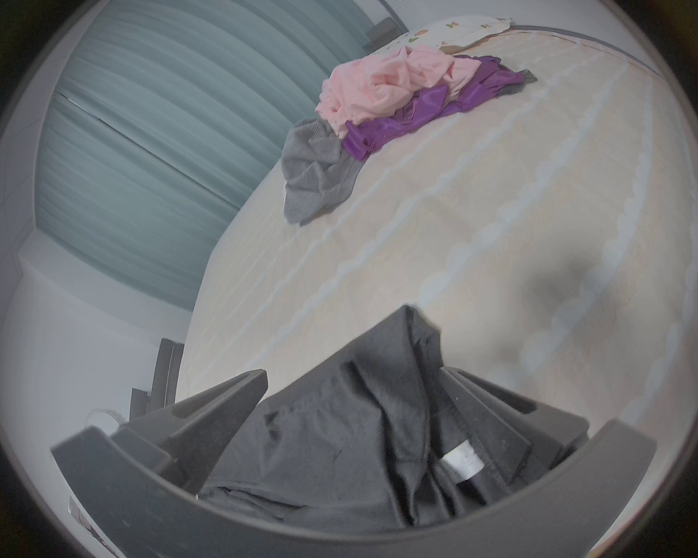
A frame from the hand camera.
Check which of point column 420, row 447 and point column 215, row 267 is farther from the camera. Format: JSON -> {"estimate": "point column 215, row 267"}
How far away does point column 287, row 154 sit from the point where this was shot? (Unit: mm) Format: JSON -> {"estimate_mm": 253}
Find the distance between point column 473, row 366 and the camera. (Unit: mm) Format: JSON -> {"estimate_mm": 94}
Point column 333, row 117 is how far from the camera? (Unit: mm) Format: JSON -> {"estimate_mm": 243}
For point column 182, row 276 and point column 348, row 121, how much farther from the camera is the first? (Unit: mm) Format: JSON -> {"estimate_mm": 1398}
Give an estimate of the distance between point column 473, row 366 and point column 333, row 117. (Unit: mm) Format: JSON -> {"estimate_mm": 359}
